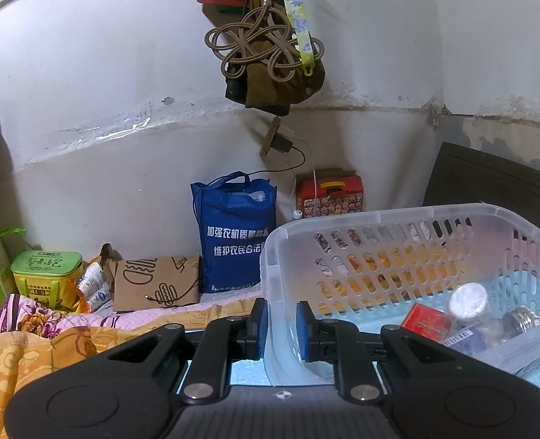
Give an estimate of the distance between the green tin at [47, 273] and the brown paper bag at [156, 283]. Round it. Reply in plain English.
Estimated: 0.41 m.
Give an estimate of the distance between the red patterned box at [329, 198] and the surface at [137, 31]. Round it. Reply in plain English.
Estimated: 0.94 m.
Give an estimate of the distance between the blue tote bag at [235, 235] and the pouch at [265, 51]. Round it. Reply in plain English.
Estimated: 0.55 m.
